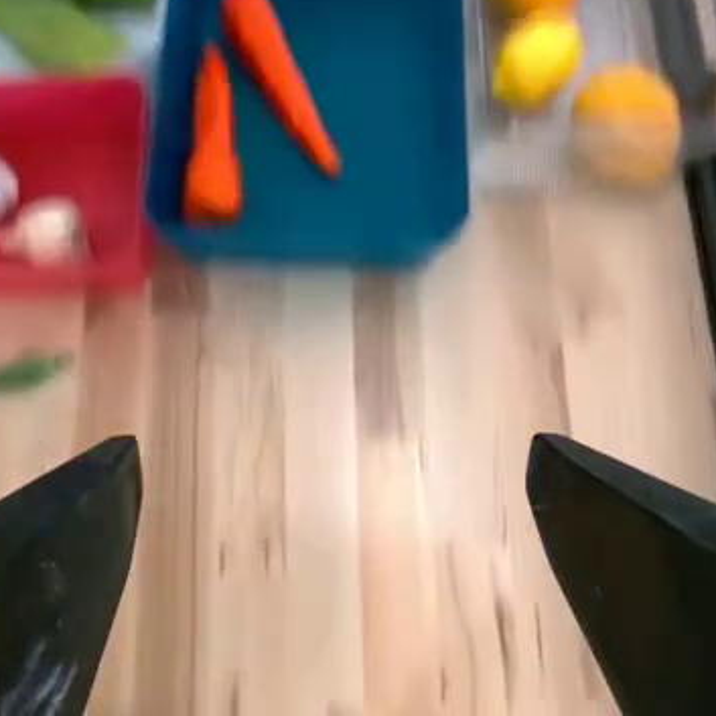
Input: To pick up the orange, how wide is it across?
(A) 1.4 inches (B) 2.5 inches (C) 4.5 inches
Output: (B)
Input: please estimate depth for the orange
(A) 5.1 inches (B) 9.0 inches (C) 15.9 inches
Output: (C)
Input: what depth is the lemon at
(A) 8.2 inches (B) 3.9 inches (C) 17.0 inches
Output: (C)
